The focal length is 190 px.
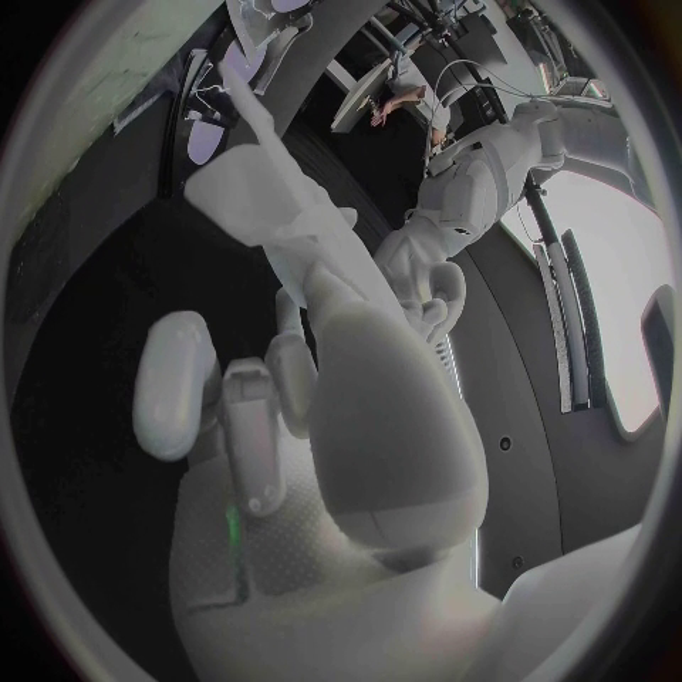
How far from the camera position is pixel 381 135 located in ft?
4.647

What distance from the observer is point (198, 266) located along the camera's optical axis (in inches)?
18.52

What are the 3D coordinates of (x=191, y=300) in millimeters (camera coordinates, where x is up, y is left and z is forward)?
(90, 400, 436)

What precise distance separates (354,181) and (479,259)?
1.458m

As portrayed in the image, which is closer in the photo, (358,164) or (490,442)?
(490,442)

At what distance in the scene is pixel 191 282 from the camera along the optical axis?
0.446 metres

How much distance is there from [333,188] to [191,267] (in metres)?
1.258

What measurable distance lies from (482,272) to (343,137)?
1746 mm

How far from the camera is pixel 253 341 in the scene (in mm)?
549

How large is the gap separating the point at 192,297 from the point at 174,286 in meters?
0.061

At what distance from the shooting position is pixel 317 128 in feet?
4.940

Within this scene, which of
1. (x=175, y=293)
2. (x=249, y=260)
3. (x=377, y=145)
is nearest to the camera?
(x=175, y=293)

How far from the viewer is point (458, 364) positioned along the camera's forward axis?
145.7 cm

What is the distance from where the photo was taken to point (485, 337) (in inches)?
51.46

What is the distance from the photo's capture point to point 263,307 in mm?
606

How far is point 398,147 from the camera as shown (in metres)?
1.441

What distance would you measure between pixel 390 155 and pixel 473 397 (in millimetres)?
1930

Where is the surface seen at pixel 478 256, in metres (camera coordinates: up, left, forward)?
(0.688, -1.449, 1.561)

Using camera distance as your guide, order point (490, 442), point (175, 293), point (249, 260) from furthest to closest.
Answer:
1. point (490, 442)
2. point (249, 260)
3. point (175, 293)

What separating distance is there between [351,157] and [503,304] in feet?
6.000

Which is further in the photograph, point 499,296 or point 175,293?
point 499,296

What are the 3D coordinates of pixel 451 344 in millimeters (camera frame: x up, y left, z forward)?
(-27, -1069, 1586)

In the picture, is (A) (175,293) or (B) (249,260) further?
(B) (249,260)
